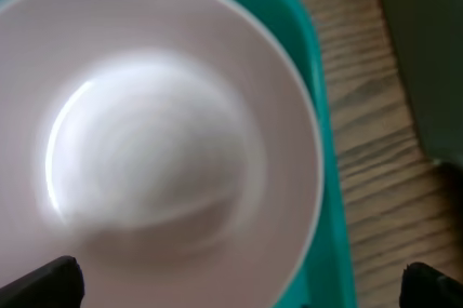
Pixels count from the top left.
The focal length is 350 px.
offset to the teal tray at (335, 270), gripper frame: 0.038 m right; 0.032 m down; 0.034 m forward.
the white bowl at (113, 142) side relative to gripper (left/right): Left.
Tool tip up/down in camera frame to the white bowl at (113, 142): Up.
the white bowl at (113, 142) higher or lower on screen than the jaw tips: Higher.
